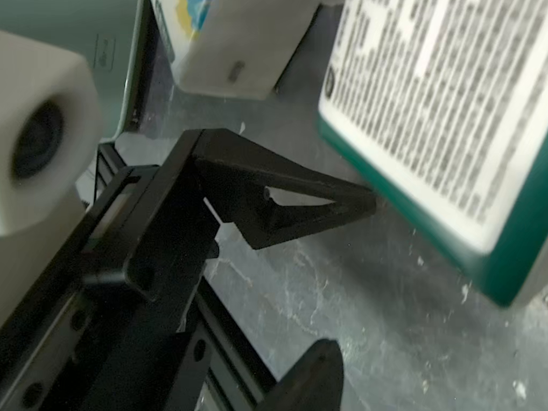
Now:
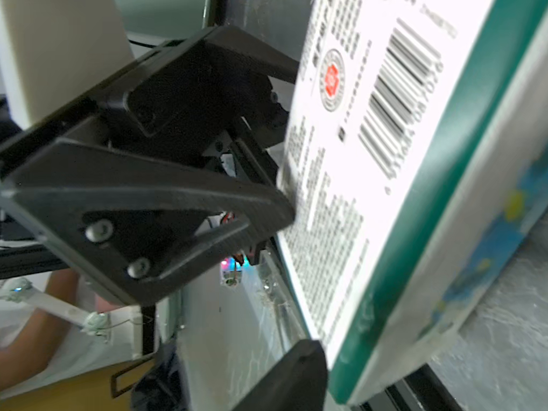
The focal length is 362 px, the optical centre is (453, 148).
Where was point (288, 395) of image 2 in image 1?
on the gripper
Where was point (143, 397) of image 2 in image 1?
out of view
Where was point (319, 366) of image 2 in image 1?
on the gripper
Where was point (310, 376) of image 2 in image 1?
on the gripper
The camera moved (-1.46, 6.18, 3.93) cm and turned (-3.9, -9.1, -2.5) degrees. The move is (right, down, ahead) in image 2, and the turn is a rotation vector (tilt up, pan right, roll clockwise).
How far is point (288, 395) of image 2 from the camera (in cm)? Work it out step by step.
Match in image 1: it moves with the camera, so can't triangulate
Depth ≈ 7.5 cm
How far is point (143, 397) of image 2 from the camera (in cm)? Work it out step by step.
Match in image 1: out of view, so can't triangulate
Depth ≈ 78.8 cm
